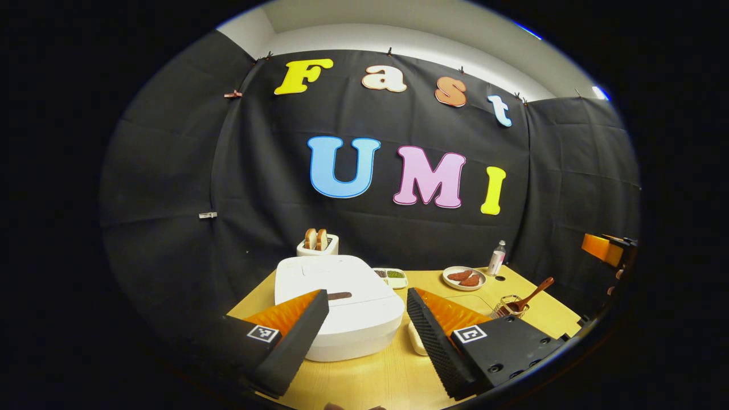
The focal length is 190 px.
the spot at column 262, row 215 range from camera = 785 mm
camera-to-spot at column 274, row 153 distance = 753 mm
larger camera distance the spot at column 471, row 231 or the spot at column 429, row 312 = The spot at column 471, row 231
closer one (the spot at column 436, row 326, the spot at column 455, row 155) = The spot at column 436, row 326
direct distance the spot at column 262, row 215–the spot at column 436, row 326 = 893 mm
